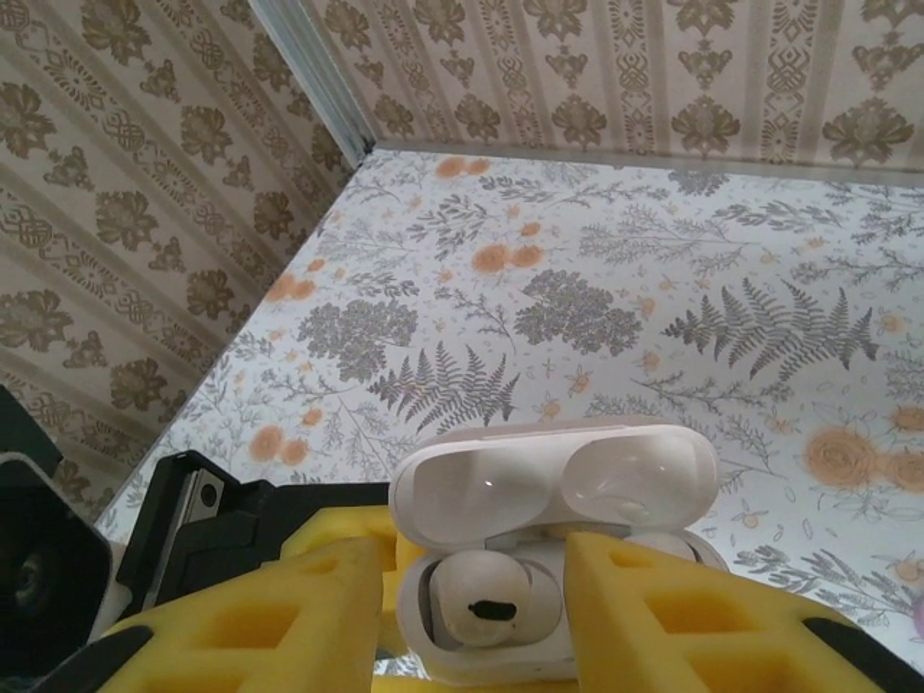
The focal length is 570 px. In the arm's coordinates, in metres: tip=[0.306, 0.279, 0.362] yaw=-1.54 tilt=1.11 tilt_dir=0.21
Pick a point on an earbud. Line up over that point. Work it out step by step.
Earbud: at (484, 595)
Spot straight below the gripper: (486, 571)
Error right in the image ≈ 0.000 m
Error up in the image ≈ -0.004 m
Image right, in the arm's axes = (cos(yaw), sin(yaw)) = (cos(-1.54), sin(-1.54)) = (0.031, -1.000)
Image up, in the arm's axes = (-sin(yaw), cos(yaw)) = (1.000, 0.031)
Move = error right × image right + error up × image up = 0.000 × (0.031, -1.000) + (-0.004) × (1.000, 0.031) = (-0.004, 0.000) m
Target = tip + move = (0.306, 0.279) + (-0.004, 0.000) = (0.302, 0.279) m
Length of the move = √((-0.004)² + 0.000²) = 0.004 m
Lined up before the move (within 0.02 m)? 0.004 < 0.02, so yes
